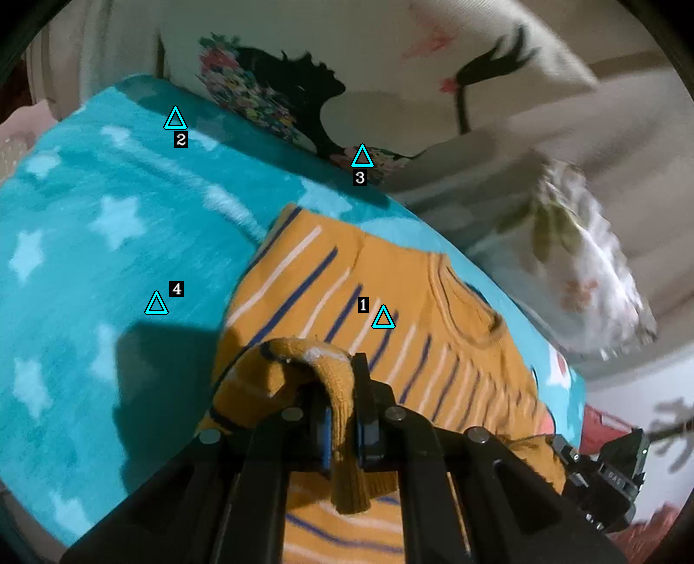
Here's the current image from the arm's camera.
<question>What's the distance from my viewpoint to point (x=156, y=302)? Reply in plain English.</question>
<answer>It's about 159 millimetres away.</answer>
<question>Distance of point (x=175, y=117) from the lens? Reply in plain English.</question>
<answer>Roughly 206 millimetres.</answer>
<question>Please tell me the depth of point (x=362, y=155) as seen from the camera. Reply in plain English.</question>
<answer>The camera is 247 millimetres from point (x=362, y=155).</answer>
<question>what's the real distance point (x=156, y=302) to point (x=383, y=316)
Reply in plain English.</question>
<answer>181 millimetres</answer>
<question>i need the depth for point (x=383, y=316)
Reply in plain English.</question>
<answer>Roughly 221 millimetres.</answer>
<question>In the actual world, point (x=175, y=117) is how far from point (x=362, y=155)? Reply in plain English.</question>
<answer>That's roughly 219 millimetres.</answer>
